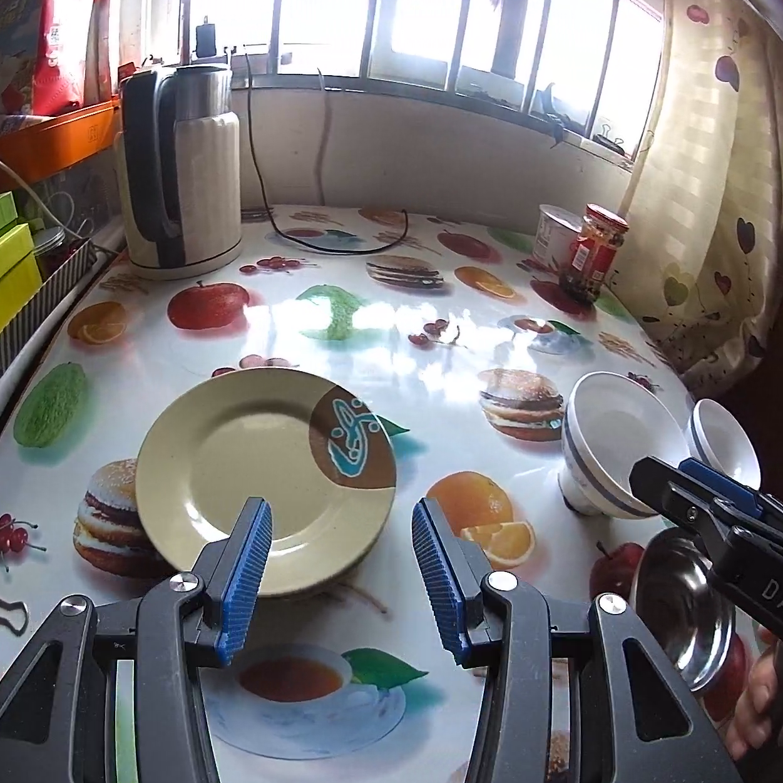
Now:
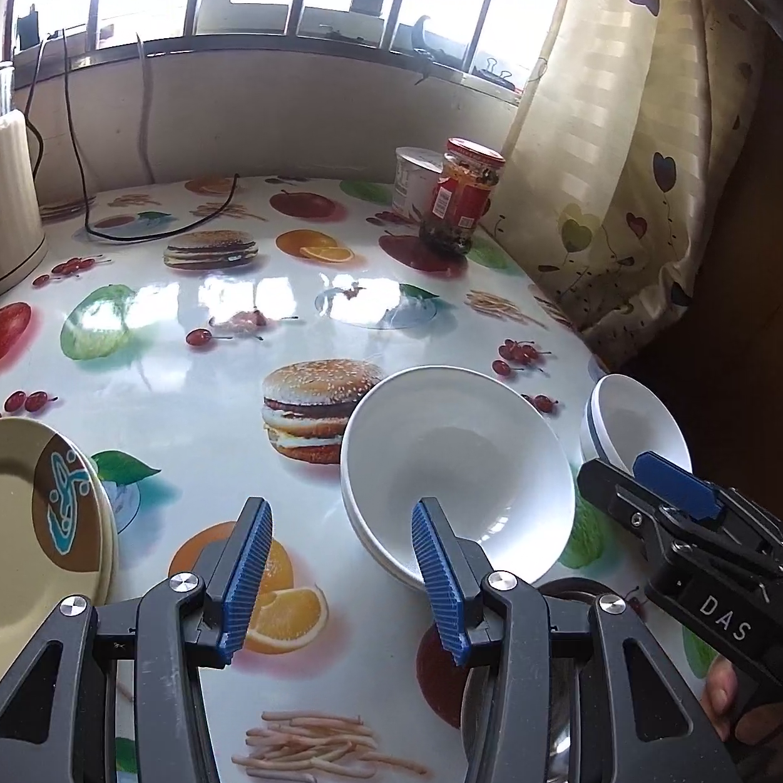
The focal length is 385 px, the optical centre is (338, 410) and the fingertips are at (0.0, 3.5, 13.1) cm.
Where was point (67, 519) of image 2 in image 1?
[355, 450]
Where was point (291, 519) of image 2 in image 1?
[508, 474]
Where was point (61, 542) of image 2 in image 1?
[348, 467]
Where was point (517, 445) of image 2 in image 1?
[651, 437]
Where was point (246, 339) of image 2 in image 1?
[456, 346]
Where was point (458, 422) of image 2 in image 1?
[622, 413]
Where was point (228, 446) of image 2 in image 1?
[457, 420]
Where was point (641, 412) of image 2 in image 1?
[725, 428]
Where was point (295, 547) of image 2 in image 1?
[513, 494]
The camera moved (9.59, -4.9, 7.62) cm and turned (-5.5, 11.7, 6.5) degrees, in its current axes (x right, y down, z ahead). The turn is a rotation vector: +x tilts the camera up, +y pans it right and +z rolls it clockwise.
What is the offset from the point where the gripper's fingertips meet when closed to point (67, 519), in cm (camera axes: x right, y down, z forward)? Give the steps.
In image 1: (355, 450)
Lens distortion: too large to triangulate
Depth by eye ≈ 14.5 cm
Right of the camera ≈ -12.9 cm
Down from the camera ≈ 5.2 cm
Offset = (right, down, depth) - fingertips = (-12.9, 5.2, 14.5) - (0.0, 3.5, 13.1) = (-12.9, 1.7, 1.4) cm
Between the fingers? no
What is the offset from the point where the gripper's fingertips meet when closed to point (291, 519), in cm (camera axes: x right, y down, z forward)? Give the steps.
In image 1: (508, 474)
Lens distortion: too large to triangulate
Depth by eye ≈ 20.1 cm
Right of the camera ≈ -2.5 cm
Down from the camera ≈ 5.9 cm
Offset = (right, down, depth) - fingertips = (-2.5, 5.9, 20.1) - (0.0, 3.5, 13.1) = (-2.5, 2.4, 7.0) cm
Between the fingers? no
